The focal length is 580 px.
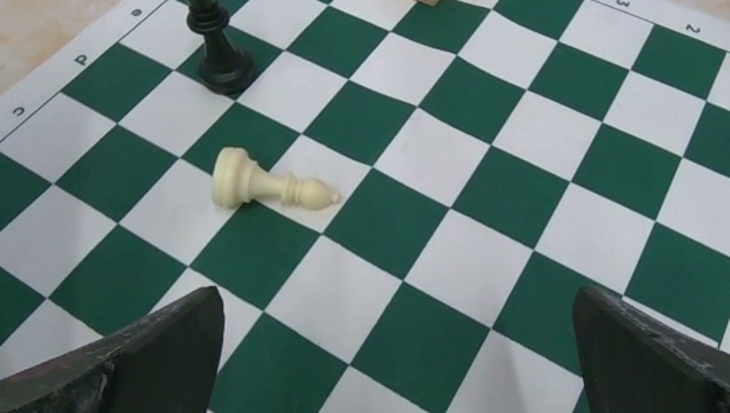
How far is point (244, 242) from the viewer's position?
23.0 centimetres

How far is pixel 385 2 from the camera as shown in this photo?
0.300 m

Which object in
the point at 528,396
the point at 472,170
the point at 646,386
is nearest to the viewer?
the point at 646,386

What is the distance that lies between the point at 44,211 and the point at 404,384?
0.161 m

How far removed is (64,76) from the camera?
0.285 metres

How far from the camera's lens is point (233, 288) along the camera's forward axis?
22.1cm

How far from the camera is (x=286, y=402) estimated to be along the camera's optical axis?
19.7cm

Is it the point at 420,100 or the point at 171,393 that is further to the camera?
the point at 420,100

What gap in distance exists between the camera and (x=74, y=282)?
0.743 feet

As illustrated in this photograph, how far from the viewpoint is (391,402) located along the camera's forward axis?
19.4 centimetres

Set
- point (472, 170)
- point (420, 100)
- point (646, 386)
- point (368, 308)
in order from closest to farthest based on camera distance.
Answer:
point (646, 386) < point (368, 308) < point (472, 170) < point (420, 100)

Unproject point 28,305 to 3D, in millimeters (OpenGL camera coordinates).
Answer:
(-124, -37, -223)

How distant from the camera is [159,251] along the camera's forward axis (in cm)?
23.1

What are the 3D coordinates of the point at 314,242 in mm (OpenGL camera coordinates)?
(-19, -14, -228)

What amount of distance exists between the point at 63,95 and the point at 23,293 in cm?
9.9

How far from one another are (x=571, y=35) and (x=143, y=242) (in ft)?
0.715

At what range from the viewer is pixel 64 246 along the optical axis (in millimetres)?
235

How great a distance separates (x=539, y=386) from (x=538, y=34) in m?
0.174

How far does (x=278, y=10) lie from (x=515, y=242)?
0.172 metres

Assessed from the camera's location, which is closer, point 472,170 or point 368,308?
point 368,308

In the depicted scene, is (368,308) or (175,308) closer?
(175,308)

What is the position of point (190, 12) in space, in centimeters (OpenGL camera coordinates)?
(-7.0, 7.9, -24.4)

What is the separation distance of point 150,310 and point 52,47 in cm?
15.8
